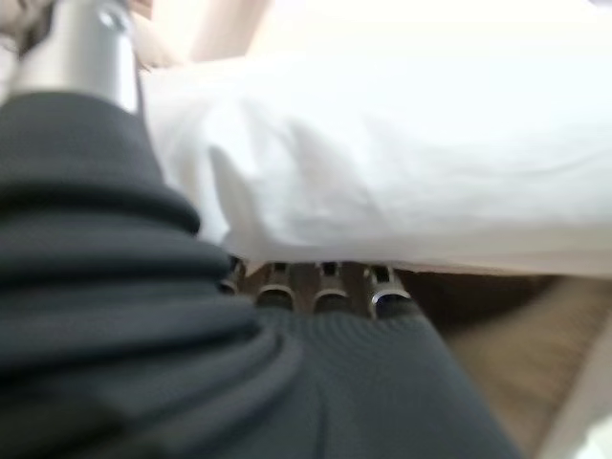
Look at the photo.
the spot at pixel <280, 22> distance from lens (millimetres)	2373
